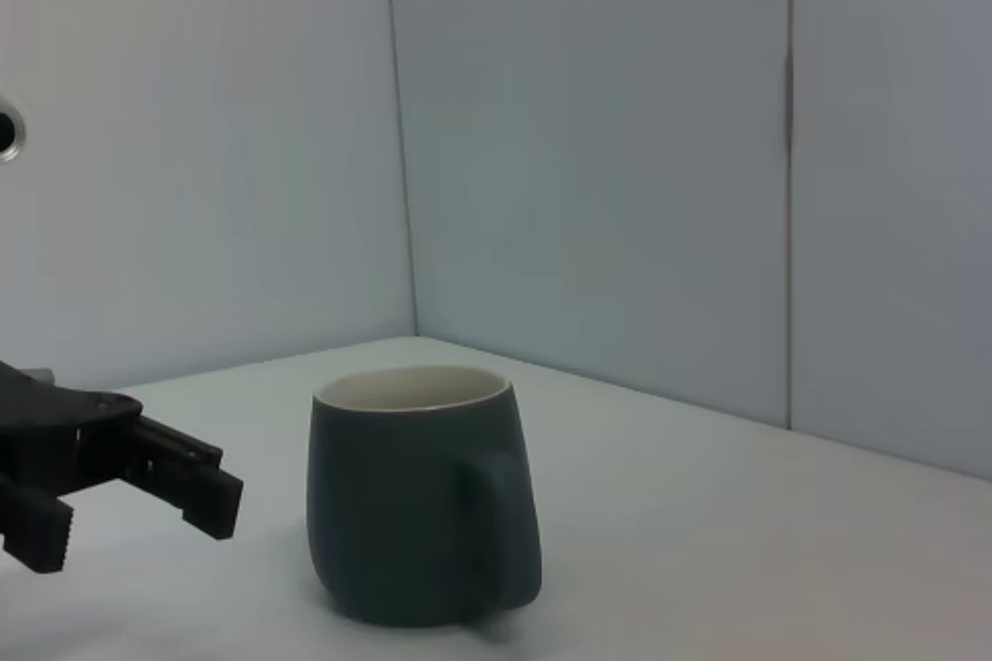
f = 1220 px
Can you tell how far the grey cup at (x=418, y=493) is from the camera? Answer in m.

About 0.467 metres

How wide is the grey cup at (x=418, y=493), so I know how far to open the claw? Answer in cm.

About 9.1 centimetres

